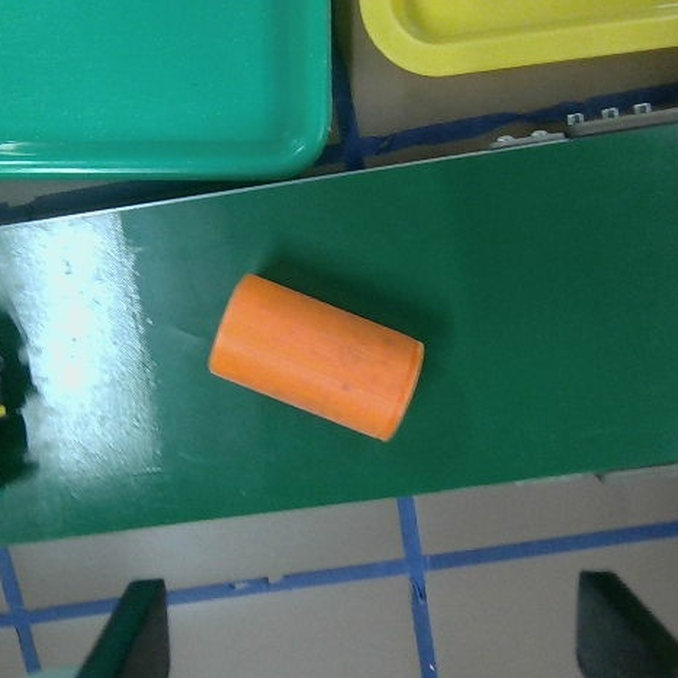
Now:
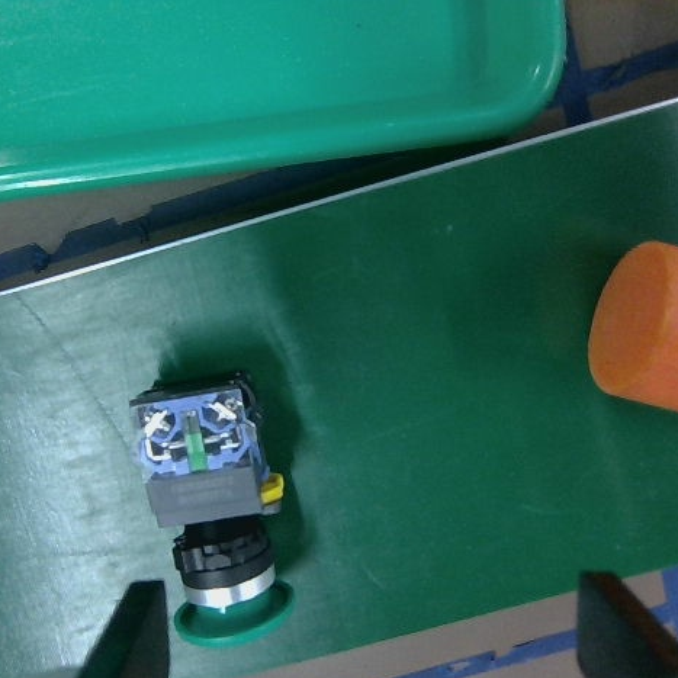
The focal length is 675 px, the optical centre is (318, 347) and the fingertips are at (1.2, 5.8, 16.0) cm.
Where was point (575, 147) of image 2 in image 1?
[282, 195]
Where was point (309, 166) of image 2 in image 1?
[153, 182]
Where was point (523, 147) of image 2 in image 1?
[255, 190]
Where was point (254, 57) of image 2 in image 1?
[116, 98]
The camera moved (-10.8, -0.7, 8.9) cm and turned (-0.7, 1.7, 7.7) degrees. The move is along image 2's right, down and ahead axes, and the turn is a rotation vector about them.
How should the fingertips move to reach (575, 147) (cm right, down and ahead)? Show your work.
Match in image 1: (282, 195)
Lens distortion: small
Without the rotation = (282, 195) rotated by (0.7, -1.7, -7.7) degrees = (241, 194)
Shift in x = 241 - 575 = -334 px
Pixels from centre = 241 - 318 = -77 px
Depth = (focal length * move right - pixels from centre * move ahead) / shift = (675 * (-10.8) - (-77) * 8.9) / (-334) = (-7290 - (-685.3)) / (-334) = -6604.7 / (-334) = 19.8 cm
Right of the camera = (x - centre x) * depth / focal length = (575 - 318) * 19.8 / 675 = 7.5 cm
Down from the camera = (y - centre y) * depth / focal length = (147 - 347) * 19.8 / 675 = -5.9 cm
From the fingertips = (right, down, depth) - fingertips = (7.5, -5.9, 19.8) - (1.2, 5.8, 16.0) = (6.3, -11.7, 3.8) cm
If I closed now, would that point be between the fingertips? no
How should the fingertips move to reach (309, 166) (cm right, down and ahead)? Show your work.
Match in image 1: (153, 182)
Lens distortion: small
Without the rotation = (153, 182) rotated by (0.7, -1.7, -7.7) degrees = (110, 197)
Shift in x = 110 - 309 = -199 px
Pixels from centre = 110 - 318 = -208 px
Depth = (focal length * move right - pixels from centre * move ahead) / shift = (675 * (-10.8) - (-208) * 8.9) / (-199) = (-7290 - (-1851.2)) / (-199) = -5438.8 / (-199) = 27.3 cm
Right of the camera = (x - centre x) * depth / focal length = (309 - 318) * 27.3 / 675 = -0.4 cm
Down from the camera = (y - centre y) * depth / focal length = (166 - 347) * 27.3 / 675 = -7.3 cm
From the fingertips = (right, down, depth) - fingertips = (-0.4, -7.3, 27.3) - (1.2, 5.8, 16.0) = (-1.6, -13.1, 11.3) cm
If I closed now, would that point be between the fingertips? no
